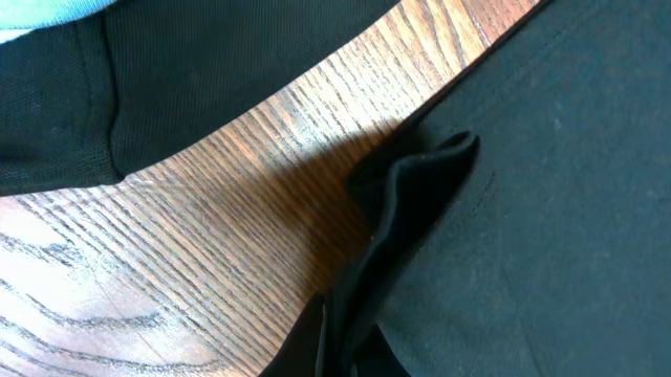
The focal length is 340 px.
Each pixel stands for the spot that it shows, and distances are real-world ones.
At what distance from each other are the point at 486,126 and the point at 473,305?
0.256 ft

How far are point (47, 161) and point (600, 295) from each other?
23.6 cm

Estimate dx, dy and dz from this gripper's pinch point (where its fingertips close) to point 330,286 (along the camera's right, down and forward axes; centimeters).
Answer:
(-0.2, 0.6, 4.5)

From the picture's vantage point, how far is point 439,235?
0.141 metres

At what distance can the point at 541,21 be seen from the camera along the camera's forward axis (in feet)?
0.448

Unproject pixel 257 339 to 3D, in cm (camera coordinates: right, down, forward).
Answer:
(-3.2, 6.1, 13.7)

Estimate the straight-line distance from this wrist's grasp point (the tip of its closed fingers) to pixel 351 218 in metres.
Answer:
0.048

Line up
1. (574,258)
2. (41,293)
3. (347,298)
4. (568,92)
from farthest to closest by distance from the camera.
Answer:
(574,258), (568,92), (41,293), (347,298)

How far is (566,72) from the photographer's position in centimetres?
13.6

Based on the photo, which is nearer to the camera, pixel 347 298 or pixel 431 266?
pixel 347 298

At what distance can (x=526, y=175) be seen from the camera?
142 millimetres

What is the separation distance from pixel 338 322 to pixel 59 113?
99 mm

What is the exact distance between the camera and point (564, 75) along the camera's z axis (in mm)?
136

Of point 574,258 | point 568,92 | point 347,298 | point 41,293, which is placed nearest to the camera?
point 347,298

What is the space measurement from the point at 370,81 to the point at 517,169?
71mm

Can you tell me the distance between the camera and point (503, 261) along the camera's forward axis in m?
0.150

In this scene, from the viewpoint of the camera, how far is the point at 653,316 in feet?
0.598

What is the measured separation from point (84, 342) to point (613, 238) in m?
0.227

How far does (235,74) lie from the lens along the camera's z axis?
11.2cm

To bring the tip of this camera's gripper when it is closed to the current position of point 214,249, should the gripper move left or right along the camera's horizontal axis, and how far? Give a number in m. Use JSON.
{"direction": "left", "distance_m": 0.044}

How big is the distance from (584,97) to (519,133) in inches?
1.25

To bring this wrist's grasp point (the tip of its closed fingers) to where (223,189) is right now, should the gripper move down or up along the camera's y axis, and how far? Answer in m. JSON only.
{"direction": "up", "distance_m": 0.034}

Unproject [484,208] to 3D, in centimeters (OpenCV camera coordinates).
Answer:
(6.2, 0.8, 14.3)

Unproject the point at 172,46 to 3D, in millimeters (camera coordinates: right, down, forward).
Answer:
(-51, -44, 104)

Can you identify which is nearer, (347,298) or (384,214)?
(347,298)

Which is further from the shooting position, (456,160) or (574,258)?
(574,258)

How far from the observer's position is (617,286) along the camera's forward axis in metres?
0.170
